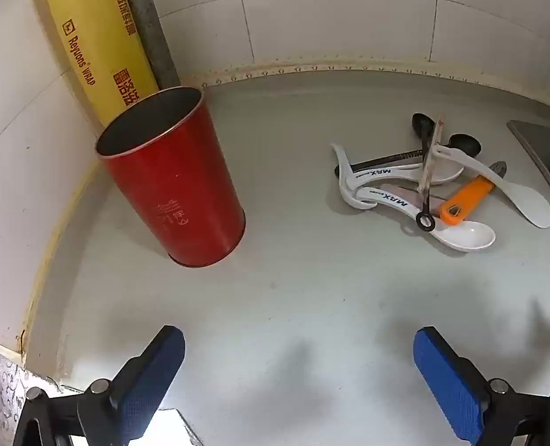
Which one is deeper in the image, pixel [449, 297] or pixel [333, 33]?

pixel [333, 33]

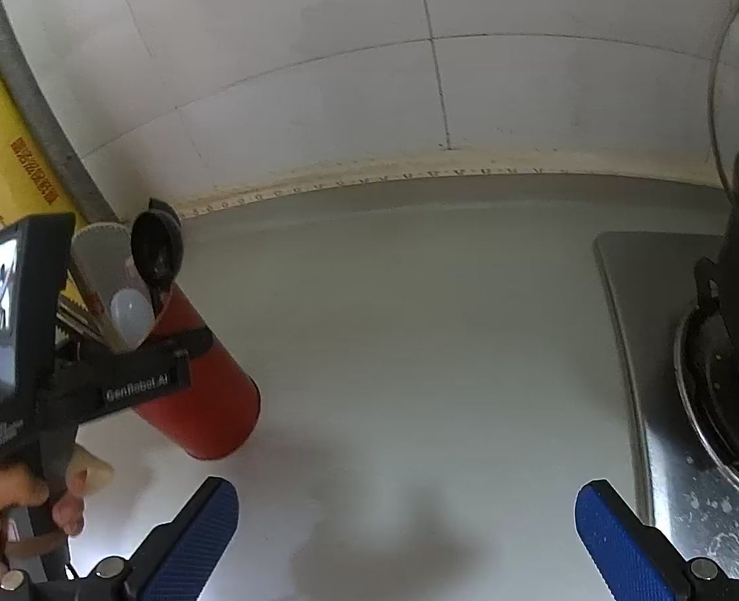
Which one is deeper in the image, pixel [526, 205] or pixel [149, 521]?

pixel [526, 205]

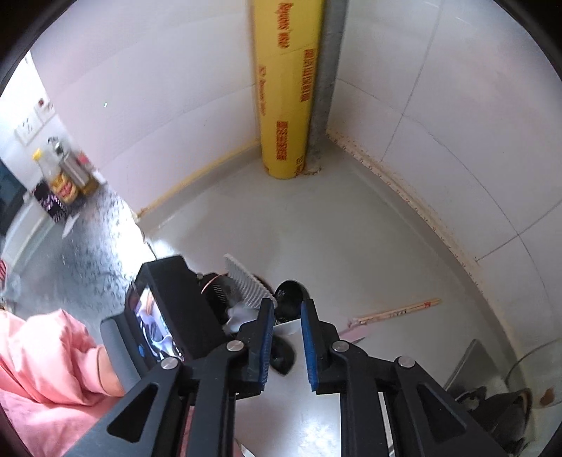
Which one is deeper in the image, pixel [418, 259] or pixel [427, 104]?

pixel [418, 259]

